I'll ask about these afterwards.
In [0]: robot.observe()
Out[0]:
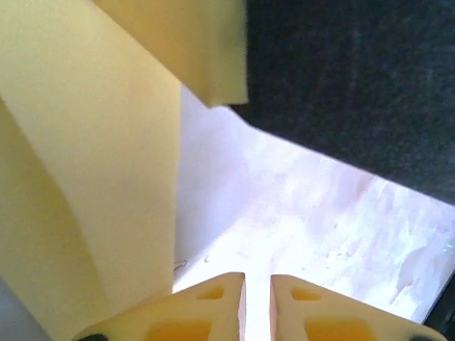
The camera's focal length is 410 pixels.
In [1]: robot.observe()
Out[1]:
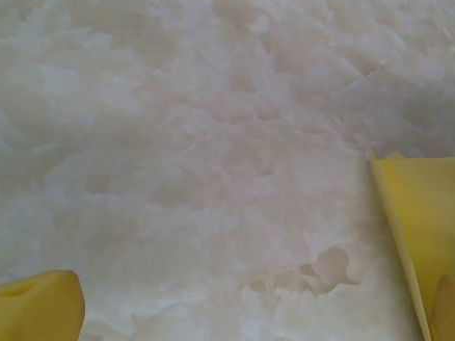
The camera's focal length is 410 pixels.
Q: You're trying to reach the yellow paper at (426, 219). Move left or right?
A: Compared with the jaws, the yellow paper at (426, 219) is off to the right.
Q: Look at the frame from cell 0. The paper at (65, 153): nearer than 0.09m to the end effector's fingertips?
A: Yep
